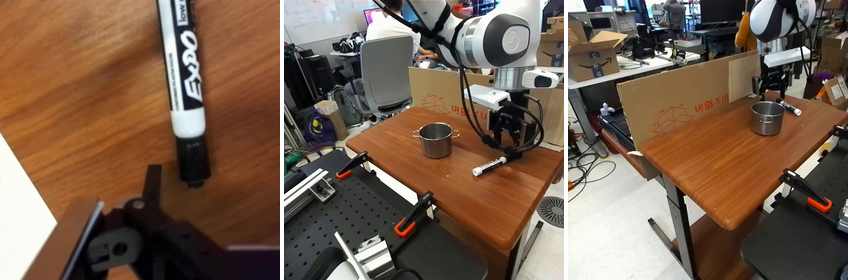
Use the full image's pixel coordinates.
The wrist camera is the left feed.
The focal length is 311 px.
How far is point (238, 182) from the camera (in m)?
0.176
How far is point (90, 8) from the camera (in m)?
0.159
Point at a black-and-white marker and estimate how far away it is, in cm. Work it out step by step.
Position in the image: (186, 82)
Endpoints: (168, 89), (201, 85)
Size in pixels = √((201 − 168)² + (89 − 85)²) = 33 px
Real size ≈ 1.6 cm
Depth = focal length × real size / size in pixels = 311 × 1.6 / 33 = 15.1 cm
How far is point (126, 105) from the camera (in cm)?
17.3
